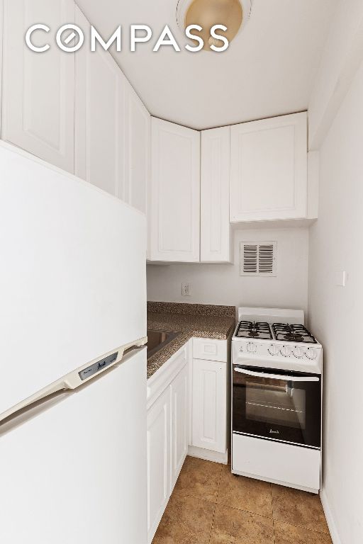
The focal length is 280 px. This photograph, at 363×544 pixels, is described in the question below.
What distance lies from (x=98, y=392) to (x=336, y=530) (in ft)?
4.78

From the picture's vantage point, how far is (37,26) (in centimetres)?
91

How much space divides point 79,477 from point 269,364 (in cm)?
130

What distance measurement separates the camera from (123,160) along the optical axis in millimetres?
1535

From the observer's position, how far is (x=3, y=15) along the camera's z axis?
0.79 m

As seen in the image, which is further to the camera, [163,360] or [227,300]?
[227,300]

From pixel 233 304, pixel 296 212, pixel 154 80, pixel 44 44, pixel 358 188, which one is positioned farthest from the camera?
pixel 233 304

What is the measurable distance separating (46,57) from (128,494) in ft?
4.81

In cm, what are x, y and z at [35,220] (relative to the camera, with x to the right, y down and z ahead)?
(-26, -9, 49)

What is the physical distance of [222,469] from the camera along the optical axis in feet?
5.98

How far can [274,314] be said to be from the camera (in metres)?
2.25

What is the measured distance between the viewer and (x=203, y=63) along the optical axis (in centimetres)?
145

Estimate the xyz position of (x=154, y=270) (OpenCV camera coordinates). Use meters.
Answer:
(-0.26, -0.02, 2.65)

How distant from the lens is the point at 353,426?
1150mm

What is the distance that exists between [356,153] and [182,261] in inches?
49.6

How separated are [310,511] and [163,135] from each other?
2501 mm

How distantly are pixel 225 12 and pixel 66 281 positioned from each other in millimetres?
1214

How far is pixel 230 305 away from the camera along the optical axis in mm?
2436

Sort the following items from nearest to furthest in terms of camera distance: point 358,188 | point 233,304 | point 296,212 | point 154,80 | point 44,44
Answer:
point 44,44, point 358,188, point 154,80, point 296,212, point 233,304

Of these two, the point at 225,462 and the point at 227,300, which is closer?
the point at 225,462

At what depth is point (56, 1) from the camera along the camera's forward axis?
1003mm

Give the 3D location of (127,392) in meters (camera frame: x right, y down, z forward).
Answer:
(-0.16, 0.37, 0.83)

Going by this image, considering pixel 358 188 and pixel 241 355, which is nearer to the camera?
pixel 358 188
